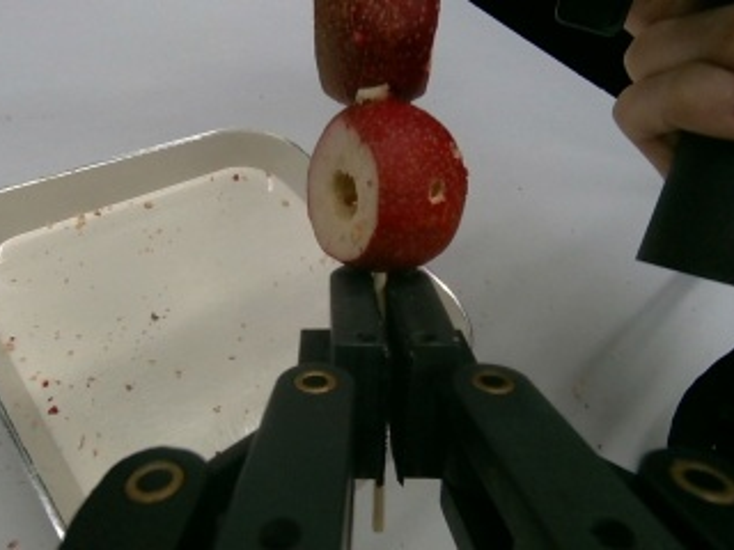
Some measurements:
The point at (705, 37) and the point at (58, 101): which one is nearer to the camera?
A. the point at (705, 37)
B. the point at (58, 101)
A

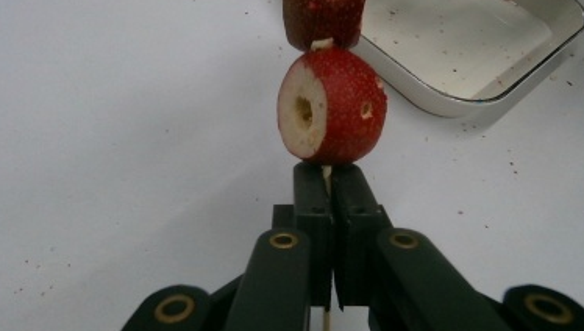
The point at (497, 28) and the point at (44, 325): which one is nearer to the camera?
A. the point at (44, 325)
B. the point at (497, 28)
A

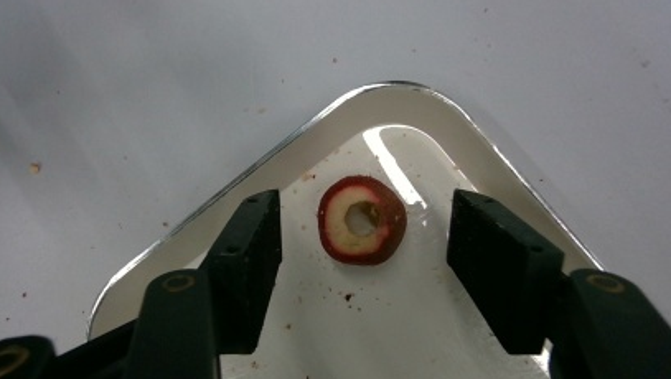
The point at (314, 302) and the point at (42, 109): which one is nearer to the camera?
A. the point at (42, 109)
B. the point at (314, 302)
B

